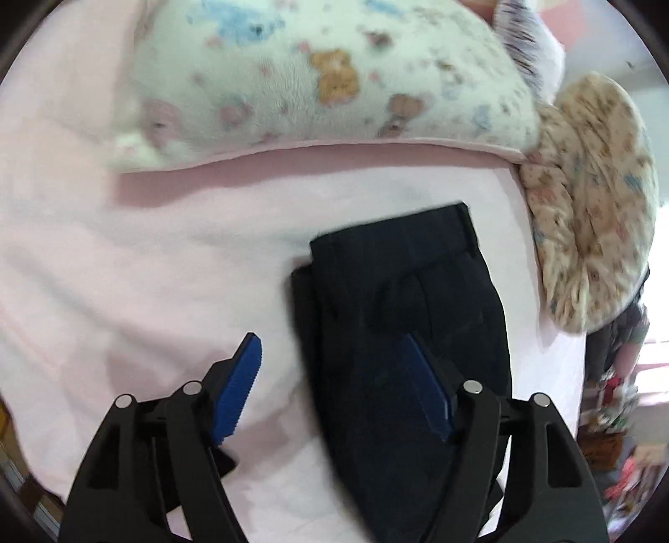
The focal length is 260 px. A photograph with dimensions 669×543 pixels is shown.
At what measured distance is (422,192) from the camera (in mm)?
214

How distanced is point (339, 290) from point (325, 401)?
7.1 centimetres

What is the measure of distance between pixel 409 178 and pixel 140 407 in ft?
0.78

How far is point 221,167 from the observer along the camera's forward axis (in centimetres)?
14.2

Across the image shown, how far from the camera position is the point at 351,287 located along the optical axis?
155 millimetres

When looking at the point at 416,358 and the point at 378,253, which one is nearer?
the point at 416,358

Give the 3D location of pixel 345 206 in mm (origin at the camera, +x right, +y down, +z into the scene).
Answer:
(8, -49, 178)

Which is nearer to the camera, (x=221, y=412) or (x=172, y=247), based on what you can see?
(x=221, y=412)

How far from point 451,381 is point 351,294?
88mm

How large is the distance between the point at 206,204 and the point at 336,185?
9.0cm

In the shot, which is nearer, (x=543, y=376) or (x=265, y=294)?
(x=265, y=294)

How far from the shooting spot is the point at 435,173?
0.743ft

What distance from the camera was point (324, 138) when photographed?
156mm

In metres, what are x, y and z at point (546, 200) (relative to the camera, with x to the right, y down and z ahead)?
(0.405, -0.144, 0.351)

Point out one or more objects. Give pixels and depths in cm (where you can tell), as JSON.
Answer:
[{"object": "pink bed sheet", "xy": [125, 272], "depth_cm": 11.0}, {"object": "floral pillow", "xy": [593, 200]}]

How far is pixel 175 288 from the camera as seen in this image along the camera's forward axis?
0.408ft

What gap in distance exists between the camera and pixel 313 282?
156 mm

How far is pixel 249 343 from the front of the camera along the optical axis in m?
0.10
